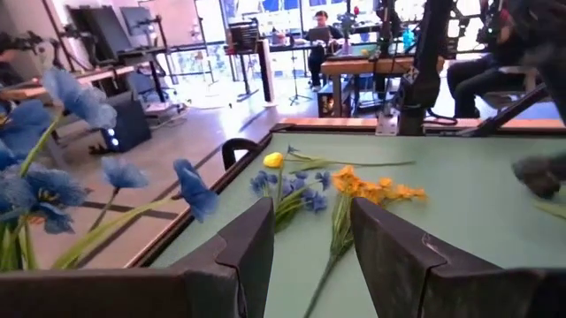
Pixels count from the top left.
(1) Would a gripper nudging the blue blossom located at 125,176 straight to the image's closest side edge push it left or right?
Solution: Left
(2) Pulled directly away from the camera, would the blue blossom located at 125,176 lead the way ahead of the stem located at 332,260?
Solution: No
(3) If this were one lens of a stereo pair, which would show the larger disparity between left and right images: the stem located at 332,260 or the blue blossom located at 125,176?
Solution: The blue blossom
(4) If the stem located at 332,260 is handed over to where the blue blossom located at 125,176 sits, which way does it travel in the image, right or left?
Solution: Left
